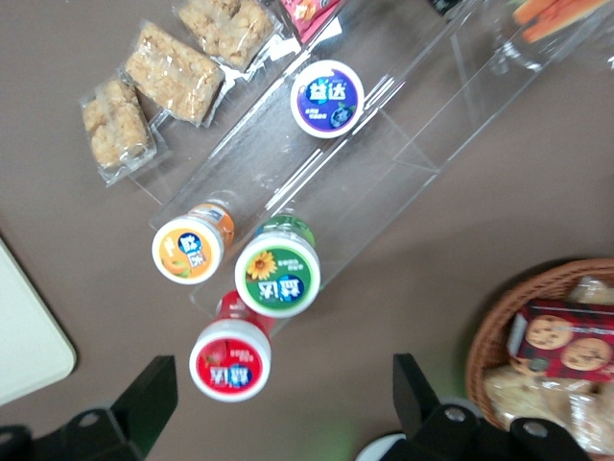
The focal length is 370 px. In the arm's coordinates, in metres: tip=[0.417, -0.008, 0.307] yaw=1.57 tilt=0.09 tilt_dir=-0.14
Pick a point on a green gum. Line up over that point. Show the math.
Green gum: at (277, 277)
Where the gripper would land: (298, 284)
Gap right in the image ≈ -0.013 m
Gap up in the image ≈ 0.005 m
Image right, in the arm's axes = (cos(yaw), sin(yaw)) = (cos(1.57), sin(1.57)) = (0.001, 1.000)
Image up, in the arm's axes = (-sin(yaw), cos(yaw)) = (-1.000, 0.001)
Move = gap right × image right + gap up × image up = -0.013 × (0.001, 1.000) + 0.005 × (-1.000, 0.001) = (-0.005, -0.013) m
Target = tip + move = (0.417, -0.008) + (-0.005, -0.013) = (0.412, -0.021) m
Length of the move = √((-0.005)² + (-0.013)²) = 0.014 m
Lined up before moving (within 0.02 m)? 0.014 < 0.02, so yes
